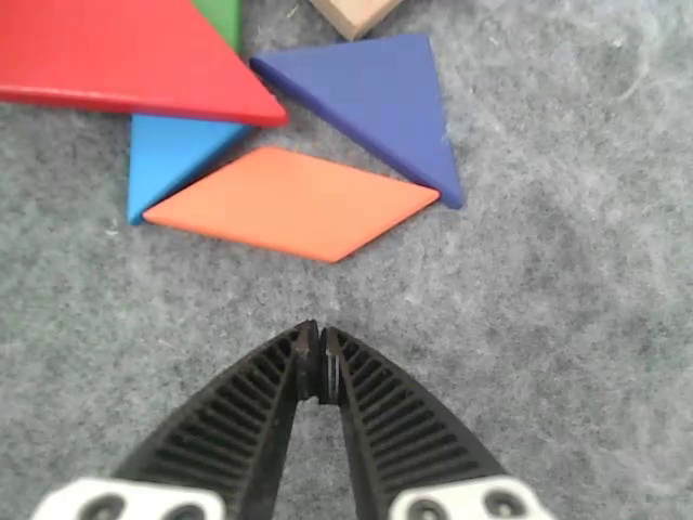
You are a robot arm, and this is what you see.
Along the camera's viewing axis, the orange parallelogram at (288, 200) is 5.1 inches out.
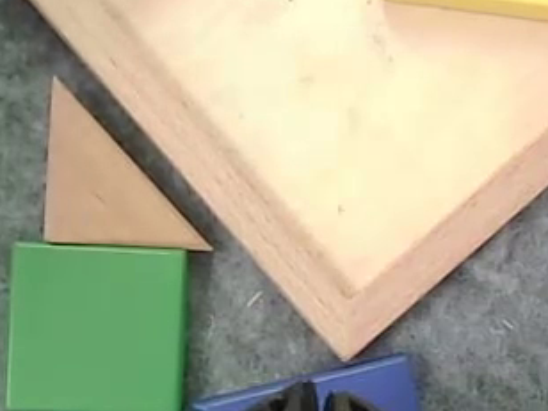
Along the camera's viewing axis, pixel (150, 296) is 7.2 inches out.
